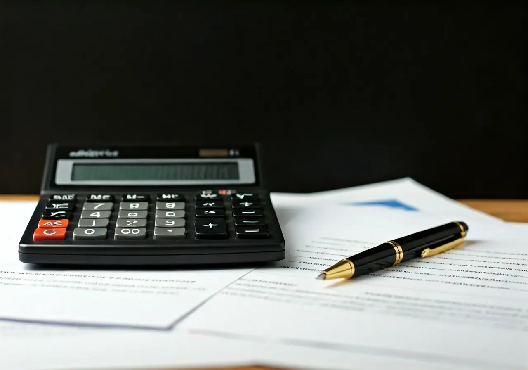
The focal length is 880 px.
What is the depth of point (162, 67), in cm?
73.9
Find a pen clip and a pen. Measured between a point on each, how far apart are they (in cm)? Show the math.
Pen clip: pixel (445, 245), depth ≈ 57.1 cm
Pen: pixel (399, 251), depth ≈ 54.2 cm
Offset across the image ≈ 3.5 cm
Depth offset = 57.1 - 54.2 = 2.9 cm
Total distance = sqrt(offset across the image^2 + depth offset^2) = sqrt(3.5^2 + 2.9^2) = 4.5 cm
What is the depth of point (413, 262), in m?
0.551
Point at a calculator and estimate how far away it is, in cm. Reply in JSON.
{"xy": [152, 207], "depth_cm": 58.3}
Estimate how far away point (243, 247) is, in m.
0.533
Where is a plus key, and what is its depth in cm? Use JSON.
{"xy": [210, 228], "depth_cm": 54.5}
